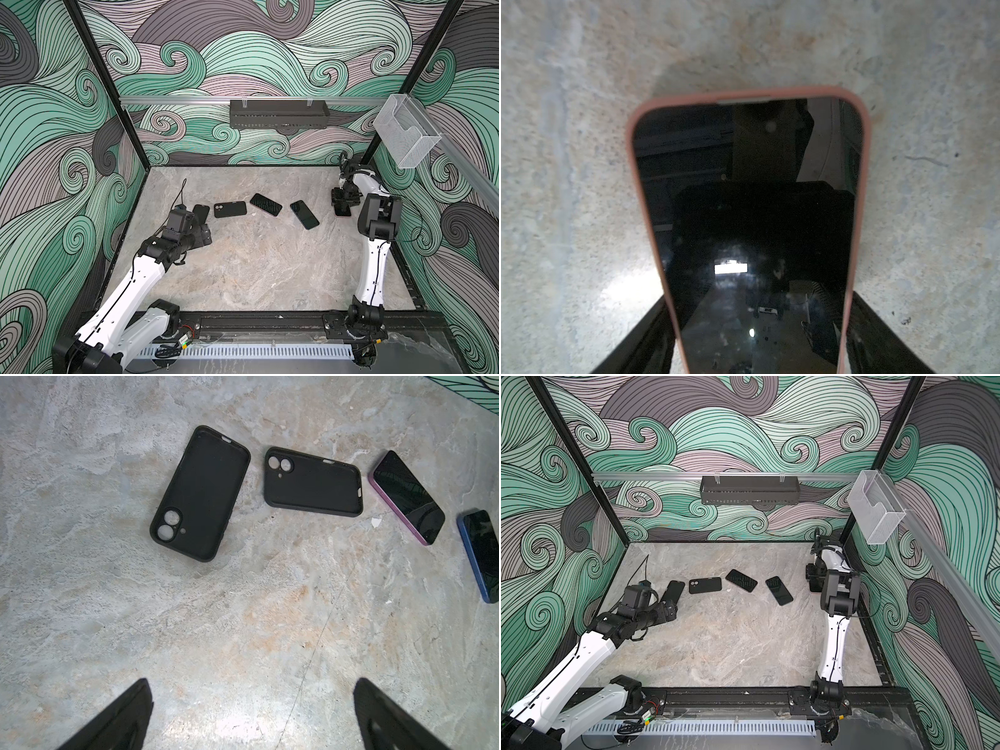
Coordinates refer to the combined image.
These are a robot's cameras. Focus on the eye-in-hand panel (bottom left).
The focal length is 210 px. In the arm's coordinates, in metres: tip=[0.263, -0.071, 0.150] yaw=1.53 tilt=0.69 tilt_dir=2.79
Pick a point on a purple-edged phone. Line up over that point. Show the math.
Purple-edged phone: pixel (407, 497)
Spot straight below the gripper: (217, 643)
Error right in the picture: about 0.293 m
Error up in the picture: about 0.195 m
Picture right, in the arm's axes = (cos(yaw), sin(yaw)) = (cos(1.53), sin(1.53)) = (0.041, 0.999)
Picture up, in the arm's axes = (-sin(yaw), cos(yaw)) = (-0.999, 0.041)
Move = error right * picture right + error up * picture up = 0.293 * (0.041, 0.999) + 0.195 * (-0.999, 0.041) = (-0.183, 0.301) m
Target = tip + move = (0.263, -0.071) + (-0.183, 0.301) = (0.080, 0.230) m
Distance to move = sqrt((-0.183)^2 + 0.301^2) = 0.352 m
Already lined up (within 0.02 m)? 0.352 >= 0.02, so no
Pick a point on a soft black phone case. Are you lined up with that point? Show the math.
Soft black phone case: pixel (200, 493)
Spot straight below the gripper: (217, 643)
Error right in the picture: about -0.024 m
Error up in the picture: about 0.162 m
Picture right, in the arm's axes = (cos(yaw), sin(yaw)) = (cos(1.53), sin(1.53)) = (0.041, 0.999)
Picture up, in the arm's axes = (-sin(yaw), cos(yaw)) = (-0.999, 0.041)
Move = error right * picture right + error up * picture up = -0.024 * (0.041, 0.999) + 0.162 * (-0.999, 0.041) = (-0.163, -0.017) m
Target = tip + move = (0.263, -0.071) + (-0.163, -0.017) = (0.100, -0.088) m
Distance to move = sqrt((-0.163)^2 + (-0.017)^2) = 0.164 m
Lined up (within 0.02 m)? 0.164 >= 0.02, so no
